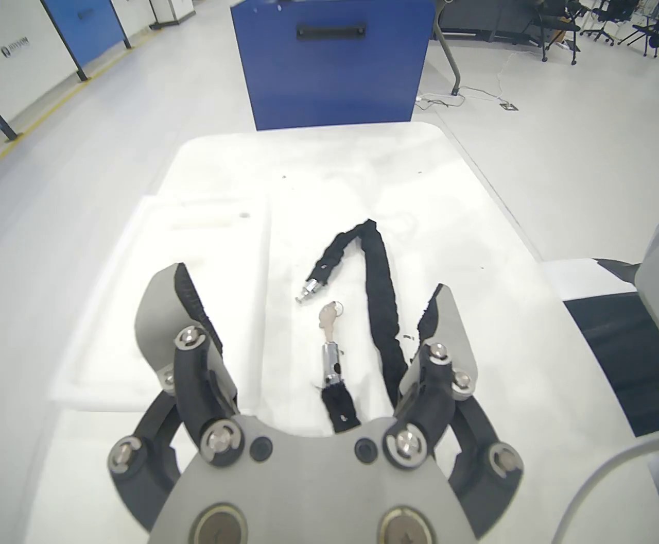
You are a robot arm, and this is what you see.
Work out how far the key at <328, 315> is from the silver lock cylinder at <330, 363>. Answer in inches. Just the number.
2.4

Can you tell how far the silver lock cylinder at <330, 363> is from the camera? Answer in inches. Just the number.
10.0

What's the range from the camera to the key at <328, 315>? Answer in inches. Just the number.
11.6

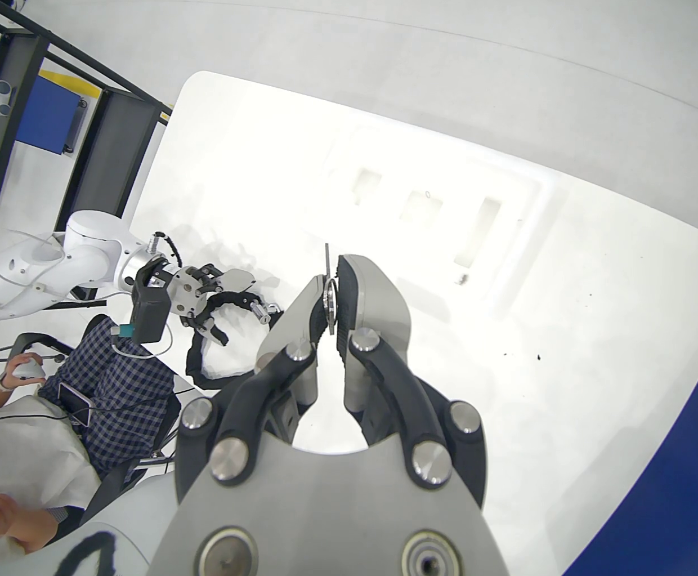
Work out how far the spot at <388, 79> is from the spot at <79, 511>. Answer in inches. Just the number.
69.5

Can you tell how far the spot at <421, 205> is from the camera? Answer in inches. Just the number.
15.0

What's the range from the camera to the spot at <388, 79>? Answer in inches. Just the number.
40.2

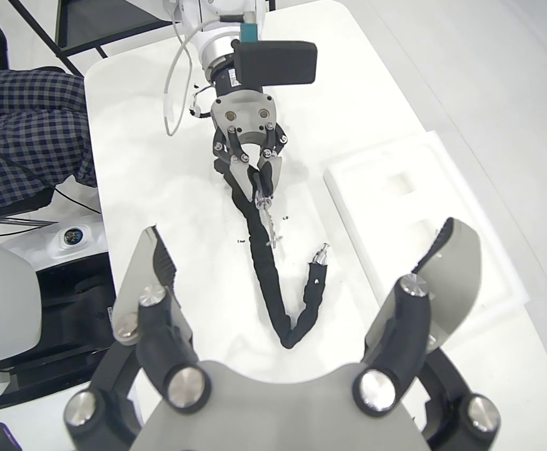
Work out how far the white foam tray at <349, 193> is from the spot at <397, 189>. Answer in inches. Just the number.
3.2

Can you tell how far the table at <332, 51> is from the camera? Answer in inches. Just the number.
19.5

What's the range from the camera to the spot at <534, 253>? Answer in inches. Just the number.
37.5

